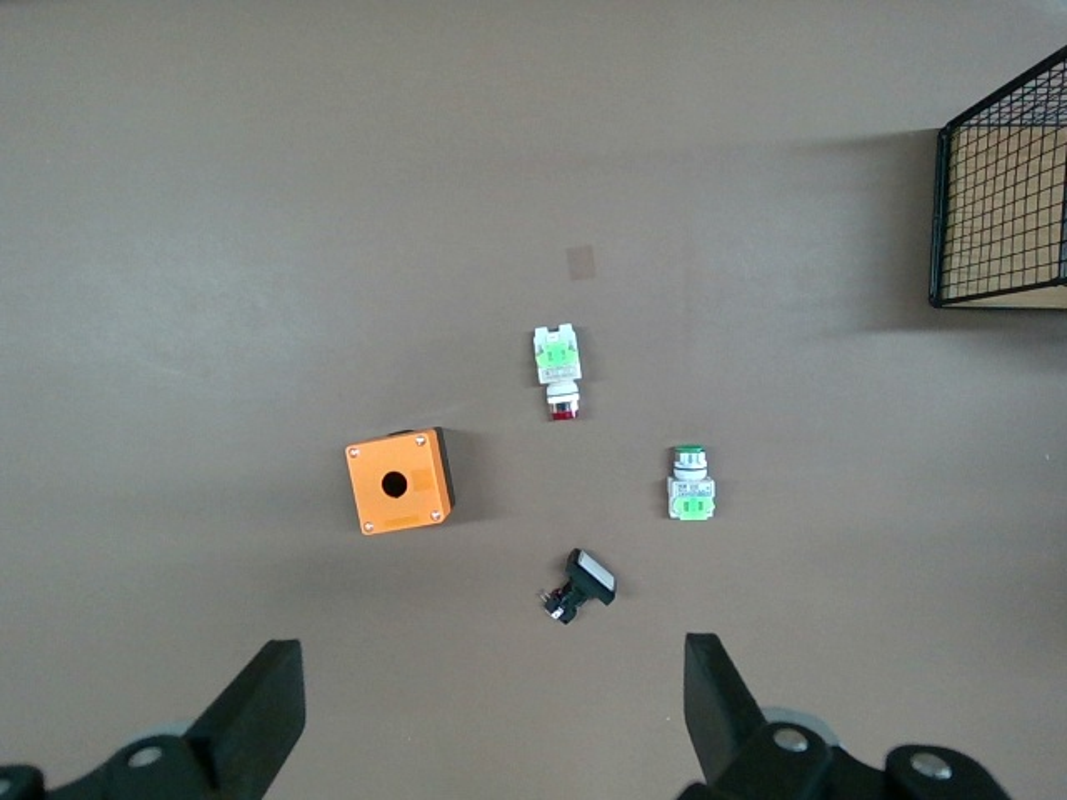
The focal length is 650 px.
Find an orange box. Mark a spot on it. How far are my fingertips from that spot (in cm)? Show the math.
Where the fingertips would meet: pixel (498, 651), depth ≈ 16.4 cm
Orange box: pixel (402, 479), depth ≈ 54.1 cm
Forward = object depth - fingertip depth = 54.1 - 16.4 = 37.7 cm
Right of the fingertips ≈ -10.4 cm
Down from the fingertips ≈ -0.2 cm
Straight-line distance = √(forward² + right² + down²) = √(37.7² + (-10.4)² + (-0.2)²) = 39.1 cm
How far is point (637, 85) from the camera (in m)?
0.566
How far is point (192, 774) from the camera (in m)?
0.098
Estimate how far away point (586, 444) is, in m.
0.590
